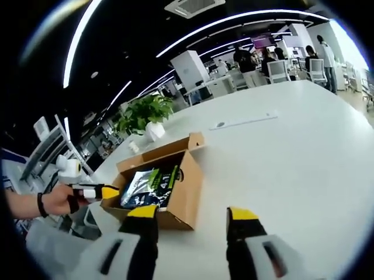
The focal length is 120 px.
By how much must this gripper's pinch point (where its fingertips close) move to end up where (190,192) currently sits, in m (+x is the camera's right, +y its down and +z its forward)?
(-0.014, 0.031, 0.107)

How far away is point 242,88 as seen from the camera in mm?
2608

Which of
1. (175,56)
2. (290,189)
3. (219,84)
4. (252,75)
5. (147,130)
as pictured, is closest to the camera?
(290,189)

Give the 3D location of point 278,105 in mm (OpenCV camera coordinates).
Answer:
(385, -198, 421)

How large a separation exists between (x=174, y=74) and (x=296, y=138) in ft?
20.224

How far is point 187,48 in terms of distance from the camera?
4077 millimetres

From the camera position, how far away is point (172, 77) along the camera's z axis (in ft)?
17.258

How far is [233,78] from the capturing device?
2.575 m

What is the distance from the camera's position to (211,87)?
113.81 inches

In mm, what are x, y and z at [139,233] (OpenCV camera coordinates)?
(-35, 56, 62)

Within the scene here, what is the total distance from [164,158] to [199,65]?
5.741m

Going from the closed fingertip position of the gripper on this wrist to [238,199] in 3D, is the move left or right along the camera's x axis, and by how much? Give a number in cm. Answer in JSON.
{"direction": "right", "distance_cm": 8.0}

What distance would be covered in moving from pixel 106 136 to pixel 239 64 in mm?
6122

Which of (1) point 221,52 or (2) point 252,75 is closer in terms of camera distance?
(2) point 252,75

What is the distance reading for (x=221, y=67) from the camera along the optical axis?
14.809 ft

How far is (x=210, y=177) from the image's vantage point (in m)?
0.306

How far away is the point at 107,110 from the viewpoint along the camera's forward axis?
486.3cm

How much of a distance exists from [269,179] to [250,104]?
49.0 cm

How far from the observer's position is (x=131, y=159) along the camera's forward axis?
1.537 feet

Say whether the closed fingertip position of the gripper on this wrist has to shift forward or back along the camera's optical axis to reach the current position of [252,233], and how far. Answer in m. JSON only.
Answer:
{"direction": "back", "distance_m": 0.070}

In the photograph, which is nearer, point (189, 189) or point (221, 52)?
point (189, 189)

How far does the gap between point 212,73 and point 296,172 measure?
18.777 feet

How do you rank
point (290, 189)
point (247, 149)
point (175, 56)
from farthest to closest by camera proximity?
1. point (175, 56)
2. point (247, 149)
3. point (290, 189)

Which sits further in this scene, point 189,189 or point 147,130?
point 147,130

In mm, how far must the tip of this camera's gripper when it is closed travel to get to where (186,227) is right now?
115

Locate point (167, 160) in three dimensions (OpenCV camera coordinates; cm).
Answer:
(-6.3, 2.6, 30.8)

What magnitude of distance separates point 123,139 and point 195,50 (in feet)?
17.795
